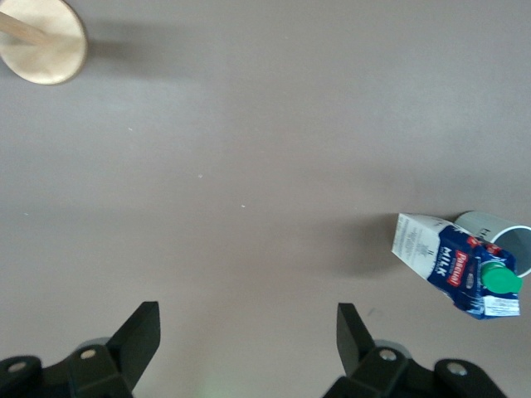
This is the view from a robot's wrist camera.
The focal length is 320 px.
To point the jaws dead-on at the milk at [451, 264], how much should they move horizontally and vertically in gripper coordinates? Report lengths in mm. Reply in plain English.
Aligning the claw with the milk at [451, 264] in the gripper's own frame takes 244 millimetres right and 38 millimetres down.
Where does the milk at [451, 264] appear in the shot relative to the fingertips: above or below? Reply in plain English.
The milk at [451, 264] appears above the fingertips in the shot.
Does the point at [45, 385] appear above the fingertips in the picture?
No.
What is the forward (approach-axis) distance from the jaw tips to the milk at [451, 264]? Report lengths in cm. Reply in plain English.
Along where the gripper points, the separation between its tips and the milk at [451, 264] is 24.1 centimetres.
